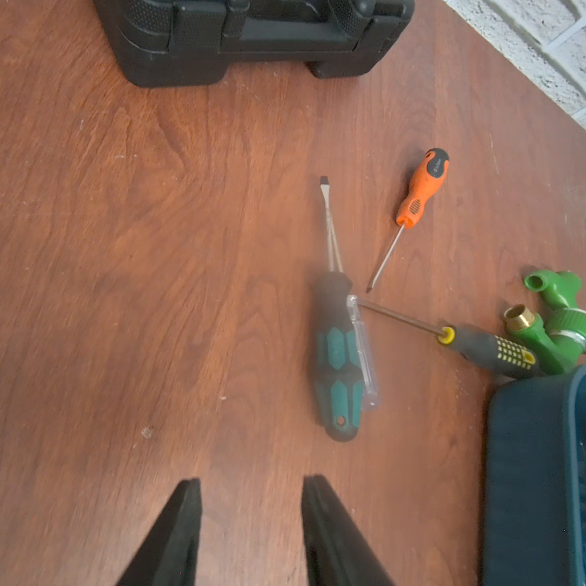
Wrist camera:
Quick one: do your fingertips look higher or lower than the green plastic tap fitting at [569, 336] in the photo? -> lower
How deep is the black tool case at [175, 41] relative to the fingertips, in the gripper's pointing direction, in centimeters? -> 16.7 centimeters
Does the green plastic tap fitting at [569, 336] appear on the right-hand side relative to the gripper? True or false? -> true
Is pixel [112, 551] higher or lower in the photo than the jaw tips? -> lower
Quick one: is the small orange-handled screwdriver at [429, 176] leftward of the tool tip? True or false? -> false
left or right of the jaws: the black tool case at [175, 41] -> left
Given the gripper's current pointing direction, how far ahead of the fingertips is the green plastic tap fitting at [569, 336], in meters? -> 0.211 meters
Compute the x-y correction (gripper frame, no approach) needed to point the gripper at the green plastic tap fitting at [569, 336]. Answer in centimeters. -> right 31.1 centimeters and down 8.9 centimeters
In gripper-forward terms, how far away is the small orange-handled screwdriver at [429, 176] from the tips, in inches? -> 9.5 inches
